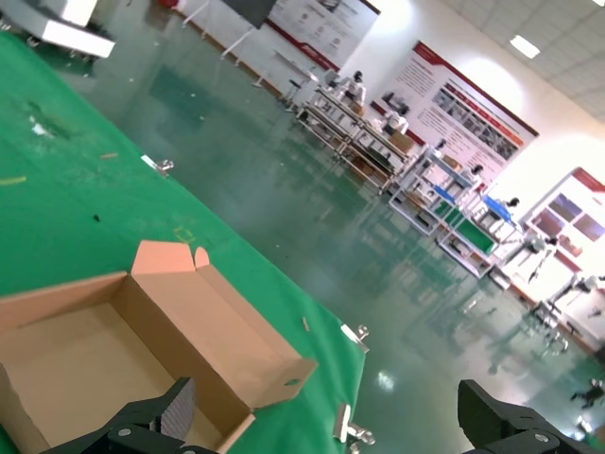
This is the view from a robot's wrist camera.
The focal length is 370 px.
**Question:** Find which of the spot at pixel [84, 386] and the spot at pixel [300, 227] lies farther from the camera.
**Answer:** The spot at pixel [300, 227], by depth.

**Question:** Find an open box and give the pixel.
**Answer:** [124, 351]

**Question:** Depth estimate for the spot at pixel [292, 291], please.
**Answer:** 0.79 meters, roughly.

